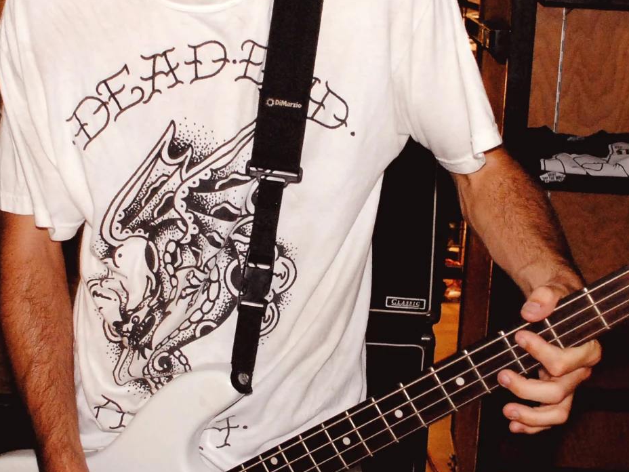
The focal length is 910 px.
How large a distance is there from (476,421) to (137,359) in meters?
1.89

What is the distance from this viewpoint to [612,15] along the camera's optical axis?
2.86m

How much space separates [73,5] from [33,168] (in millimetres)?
263

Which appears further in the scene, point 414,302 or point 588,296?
point 414,302

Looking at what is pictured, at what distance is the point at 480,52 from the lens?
3347mm

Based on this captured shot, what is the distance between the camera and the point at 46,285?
1.47m

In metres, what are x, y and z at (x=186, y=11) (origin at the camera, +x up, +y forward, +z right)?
(0.33, 1.34, -0.19)

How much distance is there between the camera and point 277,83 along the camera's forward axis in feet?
4.32

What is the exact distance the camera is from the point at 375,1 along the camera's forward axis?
1350mm

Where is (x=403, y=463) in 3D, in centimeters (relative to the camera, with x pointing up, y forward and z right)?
(-62, 255, 24)

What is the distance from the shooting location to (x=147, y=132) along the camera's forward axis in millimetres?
1364

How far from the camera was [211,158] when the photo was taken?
138cm

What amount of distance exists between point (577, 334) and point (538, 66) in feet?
6.06

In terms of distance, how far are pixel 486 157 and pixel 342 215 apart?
24cm

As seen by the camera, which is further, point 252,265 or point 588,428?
point 588,428

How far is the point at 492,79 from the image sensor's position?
312cm

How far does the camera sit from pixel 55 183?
4.65 feet

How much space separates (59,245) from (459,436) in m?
2.22

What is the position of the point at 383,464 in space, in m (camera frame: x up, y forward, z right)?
(-0.63, 2.54, 0.19)

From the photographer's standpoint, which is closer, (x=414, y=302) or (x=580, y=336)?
(x=580, y=336)

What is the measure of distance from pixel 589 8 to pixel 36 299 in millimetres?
1962
